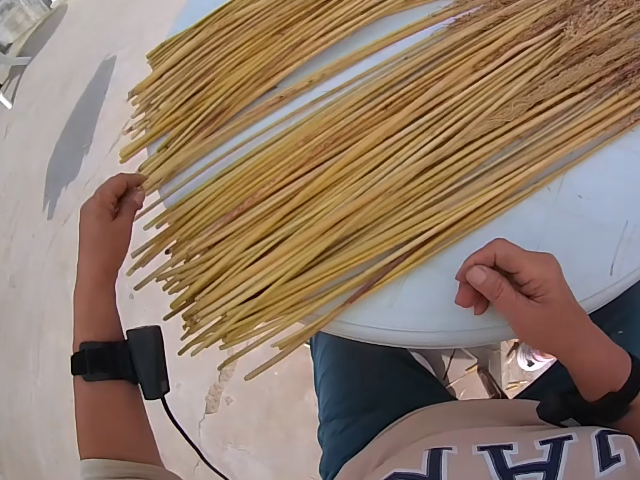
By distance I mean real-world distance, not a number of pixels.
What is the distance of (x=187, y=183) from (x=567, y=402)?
47.8 cm

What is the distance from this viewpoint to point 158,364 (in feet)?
1.077

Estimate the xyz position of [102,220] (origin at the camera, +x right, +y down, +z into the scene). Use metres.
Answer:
(-0.214, -0.013, 0.329)

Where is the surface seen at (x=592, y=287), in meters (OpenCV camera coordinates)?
(0.243, 0.050, 0.281)

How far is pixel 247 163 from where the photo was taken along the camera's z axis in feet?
1.364

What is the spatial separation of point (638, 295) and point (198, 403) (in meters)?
1.186

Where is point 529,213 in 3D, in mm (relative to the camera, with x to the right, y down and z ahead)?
(193, -22, 317)

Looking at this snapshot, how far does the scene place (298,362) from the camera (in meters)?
1.057

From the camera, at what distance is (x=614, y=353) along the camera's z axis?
9.36 inches

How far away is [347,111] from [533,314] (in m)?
0.273

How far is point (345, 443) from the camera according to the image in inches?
18.32

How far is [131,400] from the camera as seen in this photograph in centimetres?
31.8

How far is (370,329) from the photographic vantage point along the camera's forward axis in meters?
0.338

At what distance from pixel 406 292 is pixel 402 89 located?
20.8cm

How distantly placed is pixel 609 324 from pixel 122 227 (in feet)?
2.082

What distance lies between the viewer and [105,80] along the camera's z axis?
1.727 metres

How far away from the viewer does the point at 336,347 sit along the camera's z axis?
0.576 m
